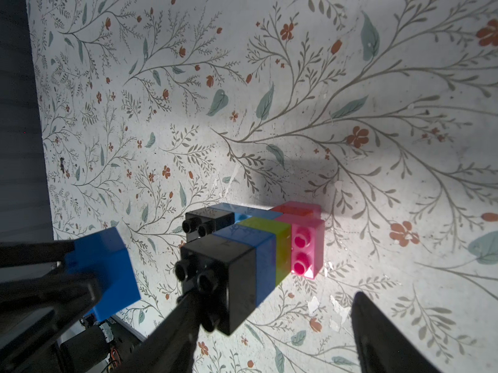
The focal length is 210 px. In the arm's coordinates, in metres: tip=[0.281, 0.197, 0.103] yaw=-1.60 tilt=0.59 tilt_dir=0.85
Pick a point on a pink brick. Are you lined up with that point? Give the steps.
Pink brick: at (306, 226)
Going straight down, the gripper lands at: (310, 265)
Gap right in the picture ≈ -0.003 m
Gap up in the picture ≈ 0.022 m
Picture right, in the arm's axes = (cos(yaw), sin(yaw)) = (cos(-1.60), sin(-1.60)) = (-0.029, -1.000)
Picture up, in the arm's axes = (-sin(yaw), cos(yaw)) = (1.000, -0.029)
Move = gap right * picture right + gap up * picture up = -0.003 * (-0.029, -1.000) + 0.022 * (1.000, -0.029) = (0.022, 0.002) m
Target = tip + move = (0.281, 0.197) + (0.022, 0.002) = (0.303, 0.199) m
Distance to move = sqrt(0.022^2 + 0.002^2) = 0.022 m
Lined up (within 0.02 m)? 0.022 >= 0.02, so no
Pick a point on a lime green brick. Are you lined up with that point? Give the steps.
Lime green brick: at (277, 228)
Going straight down, the gripper lands at: (310, 265)
Gap right in the picture ≈ -0.016 m
Gap up in the picture ≈ 0.023 m
Picture right, in the arm's axes = (cos(yaw), sin(yaw)) = (cos(-1.60), sin(-1.60)) = (-0.029, -1.000)
Picture up, in the arm's axes = (-sin(yaw), cos(yaw)) = (1.000, -0.029)
Move = gap right * picture right + gap up * picture up = -0.016 * (-0.029, -1.000) + 0.023 * (1.000, -0.029) = (0.023, 0.015) m
Target = tip + move = (0.281, 0.197) + (0.023, 0.015) = (0.304, 0.212) m
Distance to move = sqrt(0.023^2 + 0.015^2) = 0.027 m
Lined up (within 0.02 m)? 0.027 >= 0.02, so no
